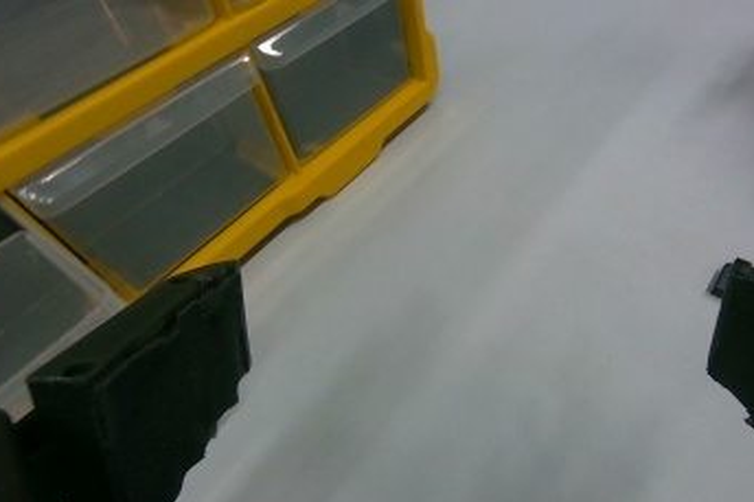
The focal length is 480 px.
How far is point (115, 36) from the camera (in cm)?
19.2
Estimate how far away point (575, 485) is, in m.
0.190
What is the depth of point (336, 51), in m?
0.282
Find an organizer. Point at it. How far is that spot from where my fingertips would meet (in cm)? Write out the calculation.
Where the fingertips would meet: pixel (474, 295), depth ≈ 11.4 cm
Organizer: pixel (152, 189), depth ≈ 22.8 cm
Forward = object depth - fingertip depth = 22.8 - 11.4 = 11.4 cm
Right of the fingertips ≈ -14.5 cm
Down from the fingertips ≈ -4.3 cm
Total distance = sqrt(forward^2 + right^2 + down^2) = sqrt(11.4^2 + (-14.5)^2 + (-4.3)^2) = 18.9 cm
